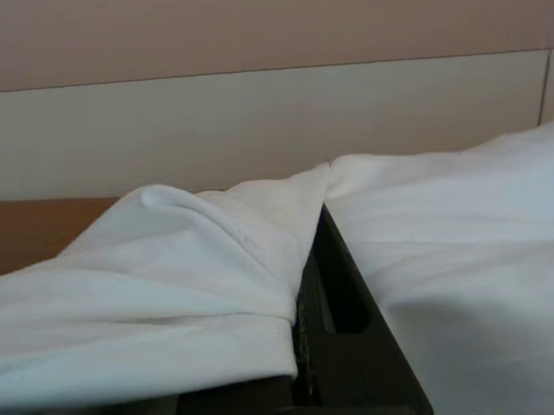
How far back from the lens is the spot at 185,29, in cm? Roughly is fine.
around 44 centimeters
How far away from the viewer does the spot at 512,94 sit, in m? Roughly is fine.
around 0.42 meters
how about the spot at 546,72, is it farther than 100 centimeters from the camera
no
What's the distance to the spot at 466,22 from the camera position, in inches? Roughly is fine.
around 16 inches
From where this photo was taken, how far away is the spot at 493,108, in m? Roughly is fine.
around 0.43 meters
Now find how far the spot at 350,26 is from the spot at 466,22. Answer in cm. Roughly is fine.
around 10 centimeters
